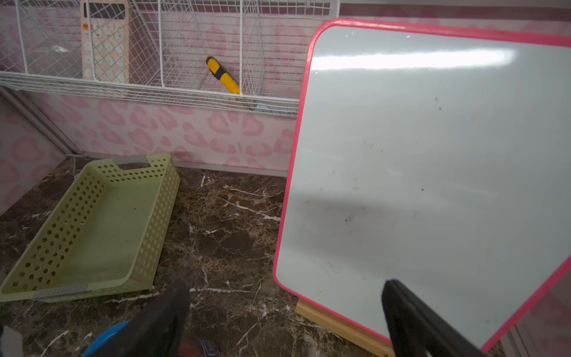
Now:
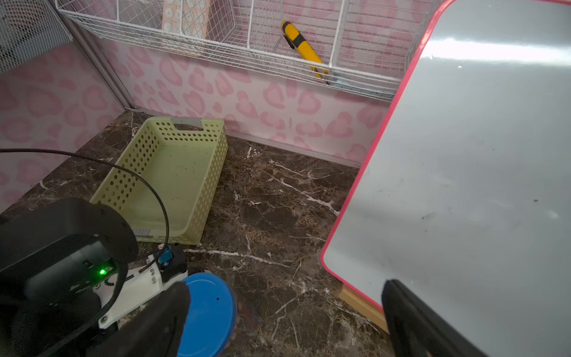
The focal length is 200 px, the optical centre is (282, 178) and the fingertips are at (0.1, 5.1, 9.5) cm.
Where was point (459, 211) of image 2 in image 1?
[371, 209]
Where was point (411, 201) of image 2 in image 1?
[333, 207]
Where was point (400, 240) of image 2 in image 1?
[335, 244]
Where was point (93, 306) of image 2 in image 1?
out of view
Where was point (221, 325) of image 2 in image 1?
out of view
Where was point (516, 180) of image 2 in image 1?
[404, 174]
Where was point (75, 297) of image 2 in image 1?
out of view
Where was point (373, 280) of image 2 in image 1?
[323, 288]
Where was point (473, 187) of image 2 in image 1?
[376, 186]
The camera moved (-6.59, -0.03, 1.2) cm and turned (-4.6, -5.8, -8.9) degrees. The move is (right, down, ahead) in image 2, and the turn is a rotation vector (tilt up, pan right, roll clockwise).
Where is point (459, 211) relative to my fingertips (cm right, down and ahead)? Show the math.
Same point in image 1: (371, 209)
Lens distortion: small
Corrected for the turn = (371, 209) rotated by (4.6, 5.8, 8.9) degrees = (390, 209)
Disparity in x = 390 - 459 = -69 px
Pixels from centre = 390 - 282 = 108 px
Depth = (focal length · move right - pixels from centre · move ahead) / disparity = (200 · (-6.59) - 108 · 1.2) / (-69) = (-1318 - 129.6) / (-69) = -1447.6 / (-69) = 21.0 cm
Right of the camera ≈ 18.5 cm
Down from the camera ≈ 3.2 cm
Offset = (right, down, depth) - fingertips = (18.5, 3.2, 21.0) - (0.1, 5.1, 9.5) = (18.4, -1.9, 11.5) cm
Between the fingers? no
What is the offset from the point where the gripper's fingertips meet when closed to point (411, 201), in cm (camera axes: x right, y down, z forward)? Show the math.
Same point in image 1: (333, 207)
Lens distortion: small
Corrected for the turn = (333, 207) rotated by (4.6, 5.8, 8.9) degrees = (350, 201)
Disparity in x = 350 - 411 = -61 px
Pixels from centre = 350 - 282 = 68 px
Depth = (focal length · move right - pixels from centre · move ahead) / disparity = (200 · (-6.59) - 68 · 1.2) / (-61) = (-1318 - 81.6) / (-61) = -1399.6 / (-61) = 22.9 cm
Right of the camera ≈ 14.6 cm
Down from the camera ≈ 2.5 cm
Offset = (right, down, depth) - fingertips = (14.6, 2.5, 22.9) - (0.1, 5.1, 9.5) = (14.5, -2.6, 13.4) cm
Between the fingers? no
